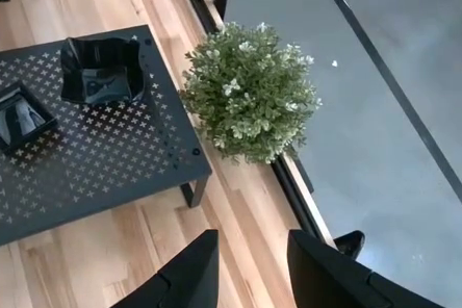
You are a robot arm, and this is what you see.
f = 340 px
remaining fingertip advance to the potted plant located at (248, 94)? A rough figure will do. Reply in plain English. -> Only counting the approach direction, the potted plant located at (248, 94) is forward of the fingertip plane by 13 in.
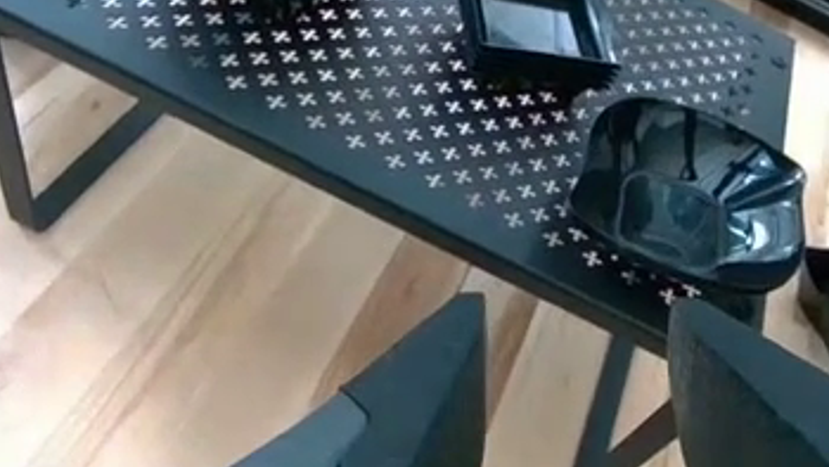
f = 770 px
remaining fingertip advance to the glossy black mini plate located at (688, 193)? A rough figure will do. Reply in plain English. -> Only counting the approach direction, the glossy black mini plate located at (688, 193) is forward of the fingertip plane by 7 in.
